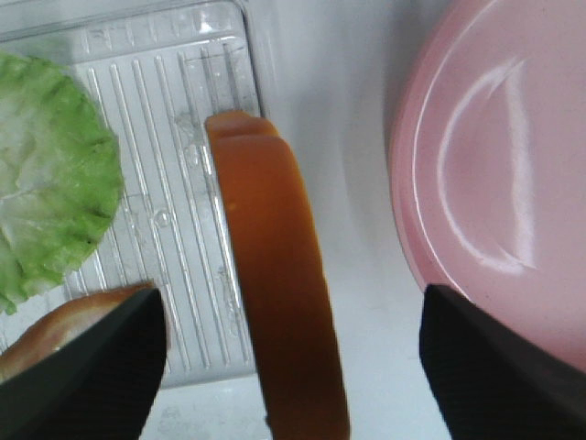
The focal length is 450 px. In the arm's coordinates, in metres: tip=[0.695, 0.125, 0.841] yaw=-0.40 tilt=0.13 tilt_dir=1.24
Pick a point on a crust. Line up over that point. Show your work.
Crust: at (285, 302)
Spot straight below the gripper: (291, 319)
Offset right in the image ≈ -0.003 m
Offset up in the image ≈ 0.016 m
Image right, in the arm's axes = (cos(yaw), sin(yaw)) = (cos(-0.40), sin(-0.40)) = (0.921, -0.389)
Image up, in the arm's axes = (-sin(yaw), cos(yaw)) = (0.389, 0.921)
Move = offset right × image right + offset up × image up = -0.003 × (0.921, -0.389) + 0.016 × (0.389, 0.921) = (0.003, 0.016) m
Goal = tip + move = (0.695, 0.125) + (0.003, 0.016) = (0.698, 0.141) m
Length of the move = √(0.003² + 0.016²) = 0.016 m
Lined up before the move (within 0.02 m)? 0.016 < 0.02, so yes
